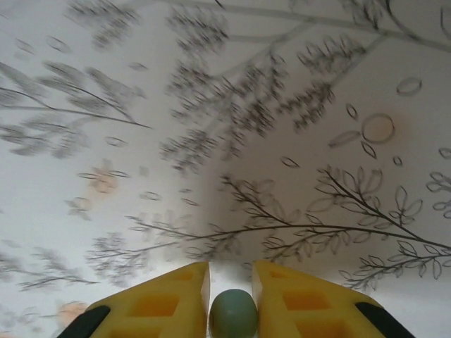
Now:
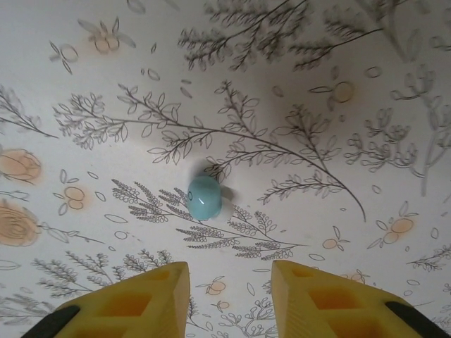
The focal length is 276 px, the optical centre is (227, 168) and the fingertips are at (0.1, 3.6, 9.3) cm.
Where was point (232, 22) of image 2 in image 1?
[203, 114]
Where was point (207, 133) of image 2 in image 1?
[230, 237]
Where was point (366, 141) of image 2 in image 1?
out of view
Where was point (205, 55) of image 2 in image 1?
[192, 158]
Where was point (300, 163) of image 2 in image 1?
[369, 239]
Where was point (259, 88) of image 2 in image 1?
[266, 167]
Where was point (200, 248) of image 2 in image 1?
out of view
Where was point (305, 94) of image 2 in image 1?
[326, 151]
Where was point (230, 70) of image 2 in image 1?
[224, 162]
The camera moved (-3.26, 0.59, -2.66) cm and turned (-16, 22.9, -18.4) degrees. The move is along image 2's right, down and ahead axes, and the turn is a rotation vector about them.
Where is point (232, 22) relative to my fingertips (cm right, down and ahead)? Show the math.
In image 1: (203, 114)
Lens distortion: small
Without the rotation = (203, 114) rotated by (16, -22.9, 18.4) degrees = (111, -12)
Shift in x = 111 - 232 = -121 px
Pixels from centre = 111 - 227 = -116 px
Depth = (focal length × move right - pixels from centre × move ahead) / shift = (276 × (-3.26) - (-116) × (-2.66)) / (-121) = (-899.76 - 308.56) / (-121) = -1208.32 / (-121) = 10.0 cm
Right of the camera = (x - centre x) × depth / focal length = (232 - 227) × 10.0 / 276 = 0.2 cm
Down from the camera = (y - centre y) × depth / focal length = (22 - 168) × 10.0 / 276 = -5.3 cm
From the fingertips = (right, down, depth) - fingertips = (0.2, -5.3, 10.0) - (0.1, 3.6, 9.3) = (0.1, -8.9, 0.7) cm
If I closed now, would that point be between the fingertips? no
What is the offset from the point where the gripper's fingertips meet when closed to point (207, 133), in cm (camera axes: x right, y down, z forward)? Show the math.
In image 1: (230, 237)
Lens distortion: small
Without the rotation = (230, 237) rotated by (16, -22.9, 18.4) degrees = (105, 140)
Shift in x = 105 - 207 = -102 px
Pixels from centre = 105 - 227 = -122 px
Depth = (focal length × move right - pixels from centre × move ahead) / shift = (276 × (-3.26) - (-122) × (-2.66)) / (-102) = (-899.76 - 324.52) / (-102) = -1224.28 / (-102) = 12.0 cm
Right of the camera = (x - centre x) × depth / focal length = (207 - 227) × 12.0 / 276 = -0.9 cm
Down from the camera = (y - centre y) × depth / focal length = (133 - 168) × 12.0 / 276 = -1.5 cm
From the fingertips = (right, down, depth) - fingertips = (-0.9, -1.5, 12.0) - (0.1, 3.6, 9.3) = (-1.0, -5.1, 2.7) cm
If I closed now, would that point be between the fingertips? no
